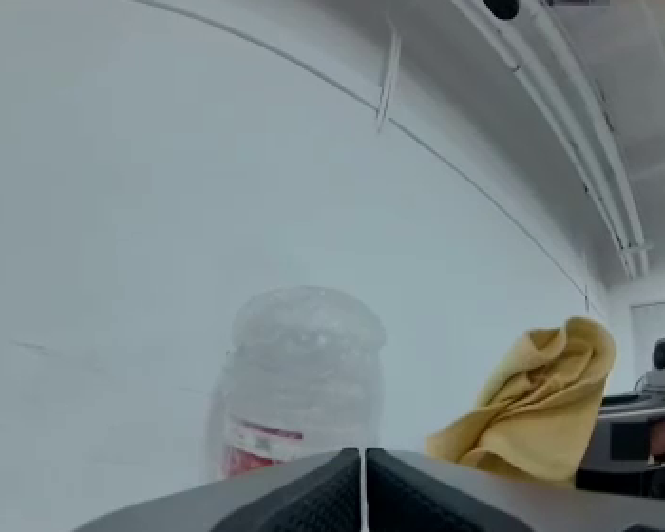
### Tell me how far into the scene the bottle at pixel (297, 382) sits, measured from the camera.
A) 0.33m
B) 0.17m
C) 0.67m
D) 0.08m
A)

### How far is point (285, 365) from me, looking through this camera?
A) 0.34m
B) 1.12m
C) 0.19m
D) 0.61m
A)

### What's the spatial distance between the bottle at pixel (297, 382) and point (597, 181)?
A) 2.35m
B) 4.30m
A)

